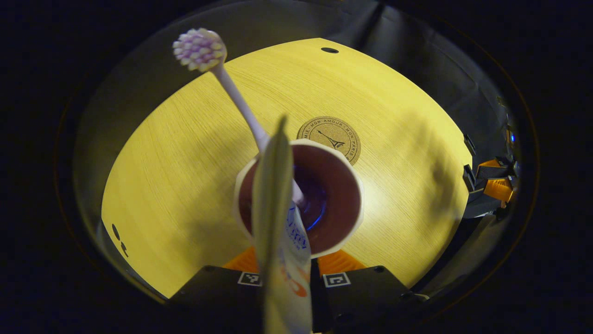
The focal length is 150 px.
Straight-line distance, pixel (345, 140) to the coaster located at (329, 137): 2.5 centimetres.
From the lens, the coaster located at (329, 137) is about 20.8 centimetres away.
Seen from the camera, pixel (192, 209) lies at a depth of 16.6 centimetres.
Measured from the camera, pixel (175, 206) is 16.3 centimetres away.
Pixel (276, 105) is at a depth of 21.7 centimetres.
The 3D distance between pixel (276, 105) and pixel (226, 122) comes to 8.6 centimetres.
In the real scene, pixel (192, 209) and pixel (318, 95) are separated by 28.8 centimetres, point to point.
